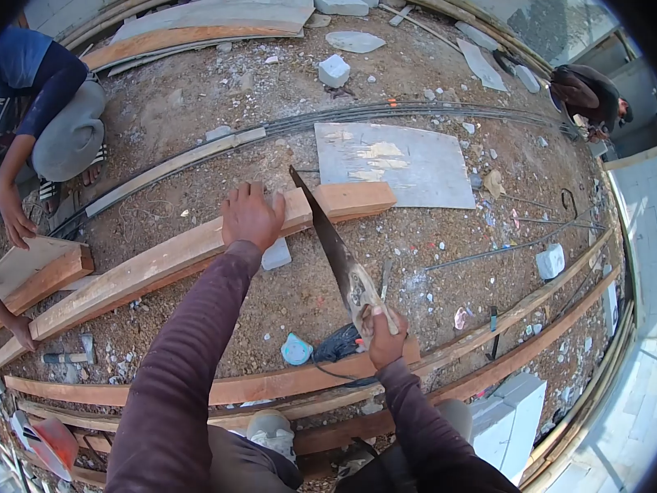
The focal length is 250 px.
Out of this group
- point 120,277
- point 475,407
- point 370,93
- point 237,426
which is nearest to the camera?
point 120,277

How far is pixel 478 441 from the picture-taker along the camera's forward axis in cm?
45.5

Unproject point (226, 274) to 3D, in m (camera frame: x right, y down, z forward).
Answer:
(-0.136, 0.036, 0.319)

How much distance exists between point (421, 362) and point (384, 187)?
44.0 centimetres

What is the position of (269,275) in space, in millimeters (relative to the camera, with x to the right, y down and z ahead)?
(-137, 68, 579)

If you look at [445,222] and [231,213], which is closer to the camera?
[231,213]

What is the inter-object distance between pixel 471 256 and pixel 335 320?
18.51 inches

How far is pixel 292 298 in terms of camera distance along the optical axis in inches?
23.10

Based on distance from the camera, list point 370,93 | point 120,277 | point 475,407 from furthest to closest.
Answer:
1. point 370,93
2. point 475,407
3. point 120,277

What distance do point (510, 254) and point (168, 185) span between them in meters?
1.124

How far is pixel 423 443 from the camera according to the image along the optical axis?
0.292 metres

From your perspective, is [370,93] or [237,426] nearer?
[237,426]

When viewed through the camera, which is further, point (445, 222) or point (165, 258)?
point (445, 222)

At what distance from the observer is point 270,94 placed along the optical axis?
2.206ft

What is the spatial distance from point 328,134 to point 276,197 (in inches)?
13.01

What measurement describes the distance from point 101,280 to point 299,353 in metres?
0.490

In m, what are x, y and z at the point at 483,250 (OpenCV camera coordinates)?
(0.505, 0.004, 0.714)

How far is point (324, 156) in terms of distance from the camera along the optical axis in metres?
0.642

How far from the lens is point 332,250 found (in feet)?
1.599

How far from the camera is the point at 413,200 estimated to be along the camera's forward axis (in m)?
0.681

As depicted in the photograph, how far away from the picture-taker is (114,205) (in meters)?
0.541

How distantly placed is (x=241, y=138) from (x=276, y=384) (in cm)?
63.1

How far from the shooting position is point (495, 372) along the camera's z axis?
0.589 metres
